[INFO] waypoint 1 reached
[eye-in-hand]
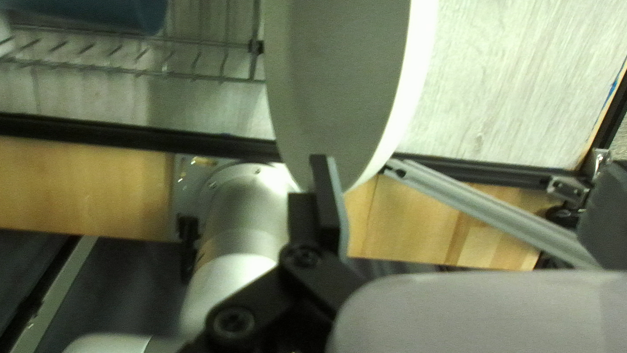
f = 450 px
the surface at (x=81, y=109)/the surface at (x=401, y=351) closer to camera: the surface at (x=401, y=351)
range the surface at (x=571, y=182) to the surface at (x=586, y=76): 11.6 centimetres
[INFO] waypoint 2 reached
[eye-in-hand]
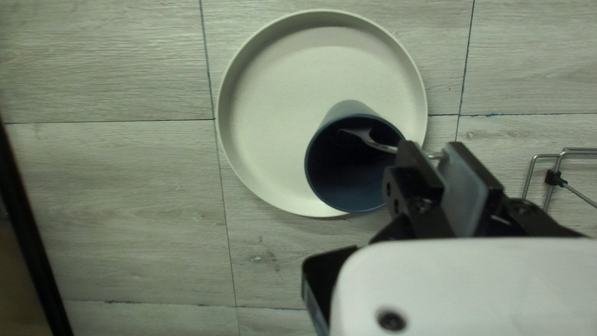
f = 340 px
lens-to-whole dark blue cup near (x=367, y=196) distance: 30.6 centimetres
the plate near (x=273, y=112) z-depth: 42.4 centimetres
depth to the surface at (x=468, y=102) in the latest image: 40.1 centimetres
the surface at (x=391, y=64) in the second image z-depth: 39.1 centimetres
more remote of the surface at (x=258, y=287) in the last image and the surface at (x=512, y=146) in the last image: the surface at (x=258, y=287) in the last image
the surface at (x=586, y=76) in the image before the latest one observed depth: 49.7 centimetres
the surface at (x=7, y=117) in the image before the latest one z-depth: 46.6 centimetres
